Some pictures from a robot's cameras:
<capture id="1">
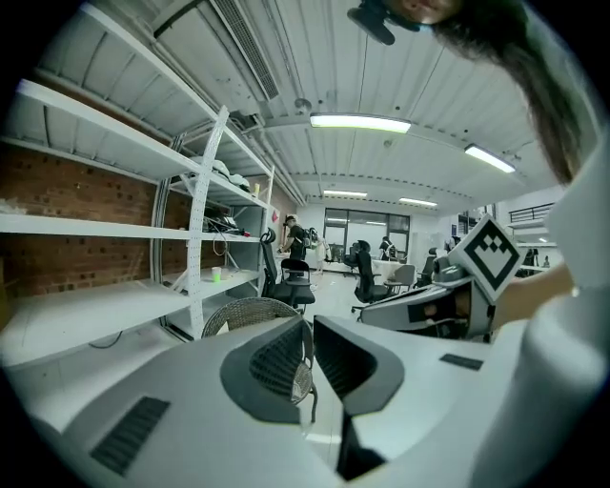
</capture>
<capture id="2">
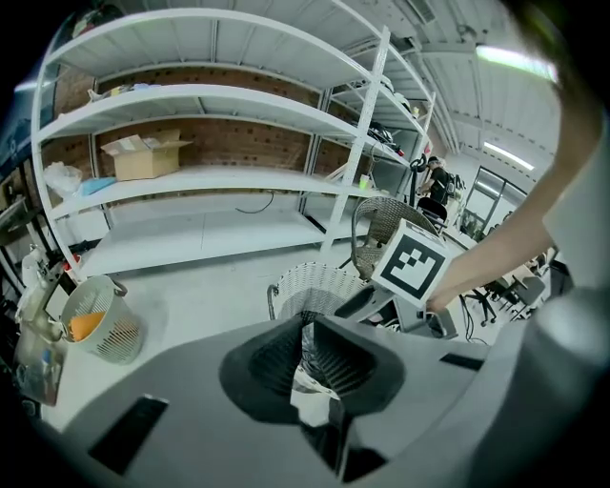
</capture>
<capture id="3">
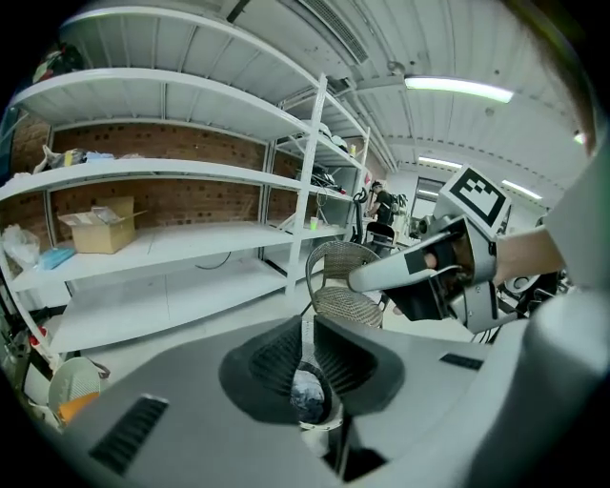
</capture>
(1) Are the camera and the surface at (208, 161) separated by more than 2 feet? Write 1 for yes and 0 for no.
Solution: 1
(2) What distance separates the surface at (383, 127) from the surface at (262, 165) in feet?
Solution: That's roughly 9.9 feet.
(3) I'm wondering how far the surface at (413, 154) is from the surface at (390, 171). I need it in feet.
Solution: About 4.3 feet.
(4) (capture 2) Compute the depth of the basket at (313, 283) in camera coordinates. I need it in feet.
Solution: Roughly 2.0 feet from the viewpoint.
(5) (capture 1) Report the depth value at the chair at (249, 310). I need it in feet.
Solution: Close to 2.5 feet.
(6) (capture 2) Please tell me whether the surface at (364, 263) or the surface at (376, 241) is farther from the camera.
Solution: That's the surface at (376, 241).
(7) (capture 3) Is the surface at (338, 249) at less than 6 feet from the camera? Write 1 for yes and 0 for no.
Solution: 1
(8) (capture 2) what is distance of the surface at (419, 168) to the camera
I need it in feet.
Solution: 3.7 feet.
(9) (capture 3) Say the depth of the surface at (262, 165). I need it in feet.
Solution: About 4.5 feet from the camera.
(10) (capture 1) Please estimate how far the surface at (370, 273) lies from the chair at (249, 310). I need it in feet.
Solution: They're about 4.8 feet apart.
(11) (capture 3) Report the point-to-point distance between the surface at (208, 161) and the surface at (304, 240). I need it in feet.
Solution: I get 5.4 feet.
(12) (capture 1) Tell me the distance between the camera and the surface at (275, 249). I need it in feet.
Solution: Roughly 6.8 feet from the viewpoint.
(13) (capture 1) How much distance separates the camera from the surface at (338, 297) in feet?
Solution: 9.1 feet.
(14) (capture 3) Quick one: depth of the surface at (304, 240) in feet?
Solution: Roughly 7.5 feet.
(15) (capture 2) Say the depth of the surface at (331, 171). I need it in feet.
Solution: The camera is 5.3 feet from the surface at (331, 171).
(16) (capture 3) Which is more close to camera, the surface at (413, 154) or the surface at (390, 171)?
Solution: Should be the surface at (413, 154).
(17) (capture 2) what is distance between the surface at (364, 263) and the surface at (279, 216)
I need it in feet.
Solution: Around 3.2 feet.
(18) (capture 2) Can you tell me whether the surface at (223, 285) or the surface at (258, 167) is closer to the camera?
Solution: The surface at (223, 285), I think.
